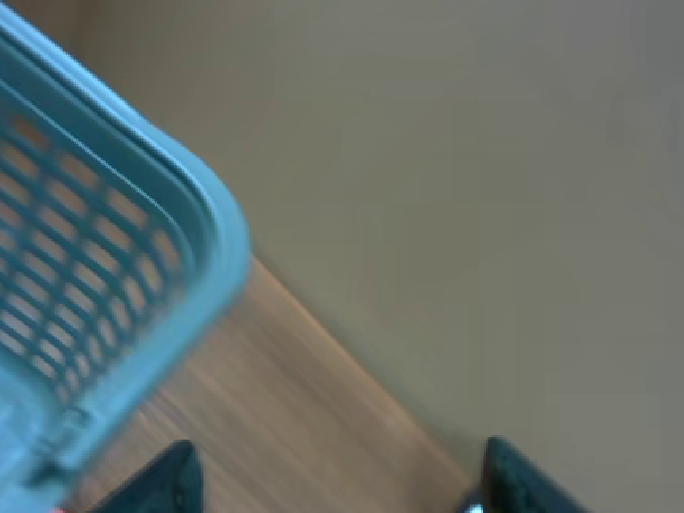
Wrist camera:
How far does the hand have to reach forward to get level with the basket at x=37, y=224 (cm)? Format: JSON
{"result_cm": 24.5}
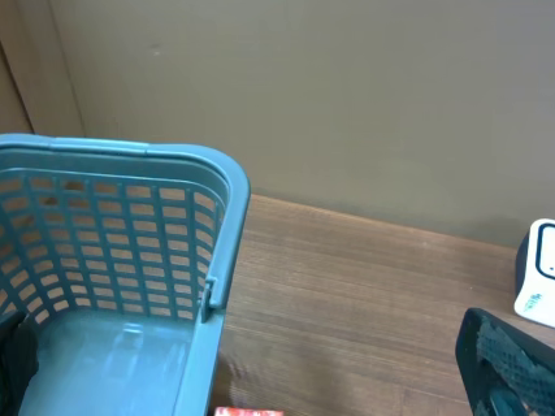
How far does the hand have to reach forward to get level with the basket at x=43, y=226 (cm)? Format: JSON
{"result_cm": 32.3}
